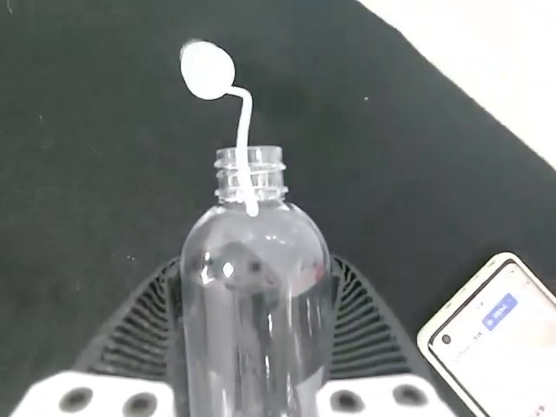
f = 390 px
Query: Say the depth of pixel (356,259). Give it in cm. Leave out the unit.
Result: 22.0
Query: What's the z-distance of pixel (427,132) from the camera? Give it in cm. Leave out the unit.
Result: 23.9
Query: Work out how far pixel (356,259) is from pixel (93,90). Give it in cm. Leave out the unit.
Result: 18.0
Query: From where the camera is, is pixel (33,314) the more distant one compared to pixel (65,386)? (Y/N)
Result: Y.
Query: How far away does pixel (93,90) sit from the point where this was shot? Give it in cm. Leave out the unit.
Result: 23.1
Query: Could you estimate how far pixel (266,143) is from the camera? Give it in cm. Leave out the unit.
Result: 23.0
